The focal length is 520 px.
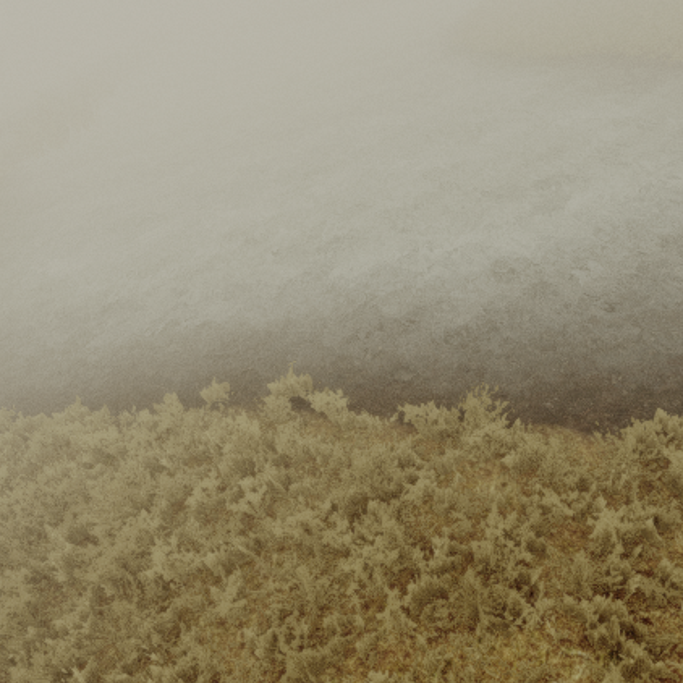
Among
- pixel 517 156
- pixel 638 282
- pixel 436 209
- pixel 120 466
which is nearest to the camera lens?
pixel 120 466

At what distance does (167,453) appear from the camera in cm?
721

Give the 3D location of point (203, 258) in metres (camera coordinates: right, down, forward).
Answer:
(-3.30, -2.03, 12.83)

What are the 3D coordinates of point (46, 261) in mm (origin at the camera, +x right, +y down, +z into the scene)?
(-8265, -2270, 15286)

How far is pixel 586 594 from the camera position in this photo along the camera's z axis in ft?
14.2

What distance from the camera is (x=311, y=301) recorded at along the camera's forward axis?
989 cm

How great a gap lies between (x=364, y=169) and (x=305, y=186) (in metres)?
1.81

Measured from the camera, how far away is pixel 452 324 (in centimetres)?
821

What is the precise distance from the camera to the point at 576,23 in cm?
2219

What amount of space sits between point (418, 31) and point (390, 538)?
34.0m

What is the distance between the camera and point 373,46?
103ft

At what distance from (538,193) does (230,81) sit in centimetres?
2887

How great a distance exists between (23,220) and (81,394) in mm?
12781

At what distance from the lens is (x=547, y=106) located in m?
15.3

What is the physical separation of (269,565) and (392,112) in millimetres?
17384

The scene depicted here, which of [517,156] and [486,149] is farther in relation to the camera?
[486,149]

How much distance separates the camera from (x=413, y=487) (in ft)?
18.2

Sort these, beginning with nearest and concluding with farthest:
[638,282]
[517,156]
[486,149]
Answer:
1. [638,282]
2. [517,156]
3. [486,149]

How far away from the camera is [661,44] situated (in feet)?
55.0

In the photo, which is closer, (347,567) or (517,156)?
(347,567)

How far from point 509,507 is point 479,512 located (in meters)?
0.31

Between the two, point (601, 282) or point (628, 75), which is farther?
point (628, 75)

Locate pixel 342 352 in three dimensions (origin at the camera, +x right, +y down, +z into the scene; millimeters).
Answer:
(45, 167, 8381)
